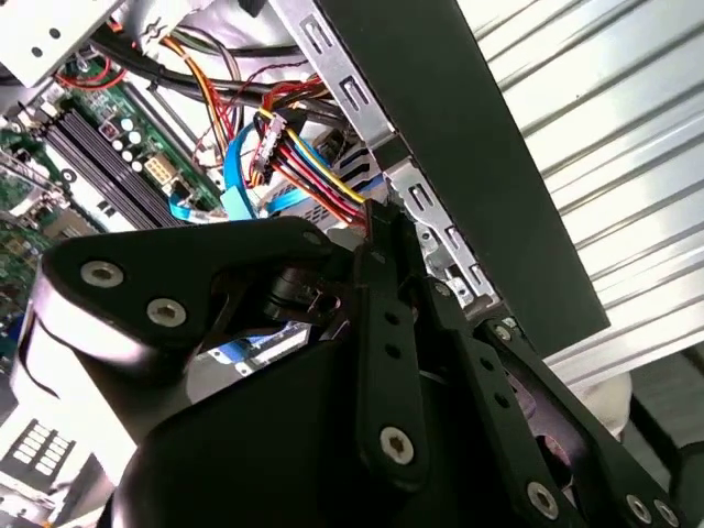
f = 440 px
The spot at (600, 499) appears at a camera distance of 85 mm.
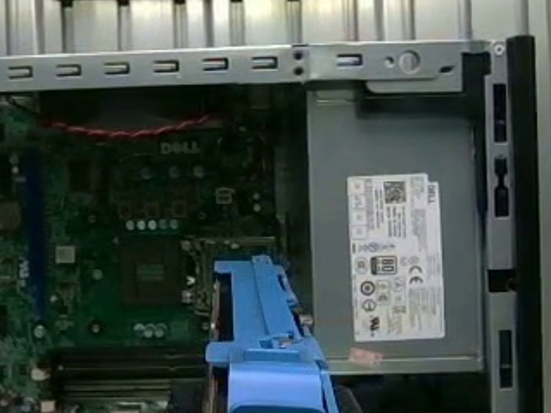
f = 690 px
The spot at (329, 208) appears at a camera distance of 324 mm.
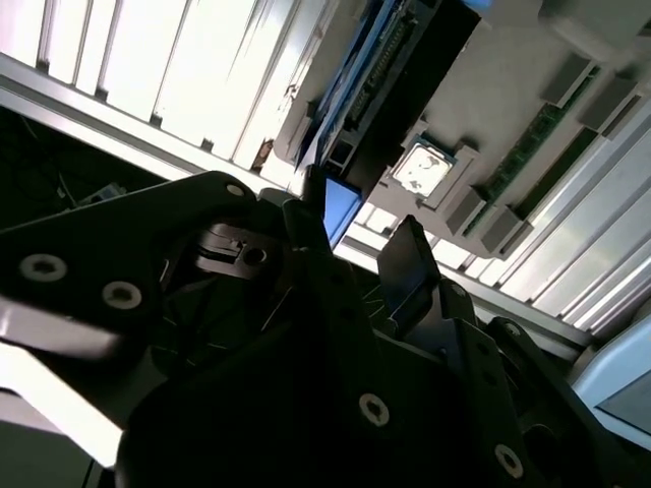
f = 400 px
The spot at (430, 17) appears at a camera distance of 122 mm.
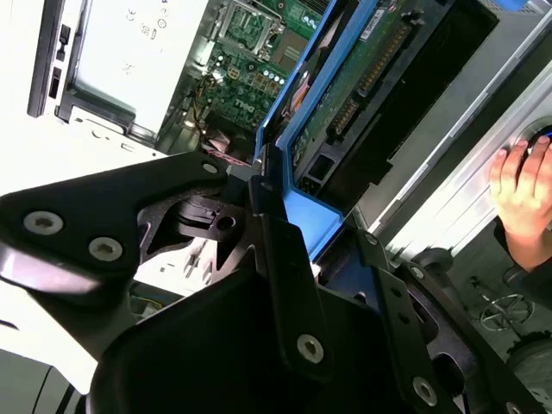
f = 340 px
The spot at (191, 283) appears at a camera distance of 613 mm.
